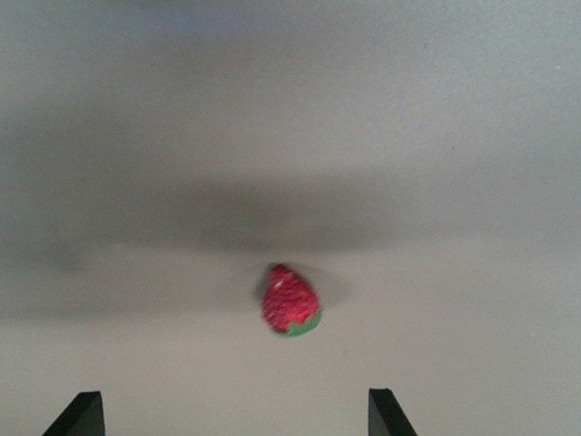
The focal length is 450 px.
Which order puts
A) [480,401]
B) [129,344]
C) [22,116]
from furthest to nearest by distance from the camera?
[480,401]
[129,344]
[22,116]

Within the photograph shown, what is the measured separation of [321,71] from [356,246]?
9.2cm

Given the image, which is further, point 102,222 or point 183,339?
point 183,339

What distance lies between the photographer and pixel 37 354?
28.7 centimetres

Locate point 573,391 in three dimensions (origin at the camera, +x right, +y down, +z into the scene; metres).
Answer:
(0.188, 0.116, 0.303)

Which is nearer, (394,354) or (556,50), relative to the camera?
(556,50)

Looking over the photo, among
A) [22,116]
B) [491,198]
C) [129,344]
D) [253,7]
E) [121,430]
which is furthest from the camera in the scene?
[121,430]

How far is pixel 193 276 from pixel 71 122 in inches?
3.98

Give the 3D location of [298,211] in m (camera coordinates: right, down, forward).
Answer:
(0.004, -0.003, 0.223)

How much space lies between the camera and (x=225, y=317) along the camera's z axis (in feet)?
0.871

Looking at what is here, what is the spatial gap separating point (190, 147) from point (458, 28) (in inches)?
4.71

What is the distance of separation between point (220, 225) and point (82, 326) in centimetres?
12.2

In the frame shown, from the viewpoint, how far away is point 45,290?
254mm

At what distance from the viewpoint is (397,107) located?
193mm

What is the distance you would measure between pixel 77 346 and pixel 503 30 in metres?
0.289

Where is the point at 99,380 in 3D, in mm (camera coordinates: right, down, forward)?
(-133, 114, 301)

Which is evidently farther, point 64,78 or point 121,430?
point 121,430

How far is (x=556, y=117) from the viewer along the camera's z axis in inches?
7.70

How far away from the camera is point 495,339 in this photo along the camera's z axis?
27.4cm

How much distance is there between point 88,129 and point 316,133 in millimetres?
102

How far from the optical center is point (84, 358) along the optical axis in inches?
11.37

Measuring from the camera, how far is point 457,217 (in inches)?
8.82

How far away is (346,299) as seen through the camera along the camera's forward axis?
25.6cm
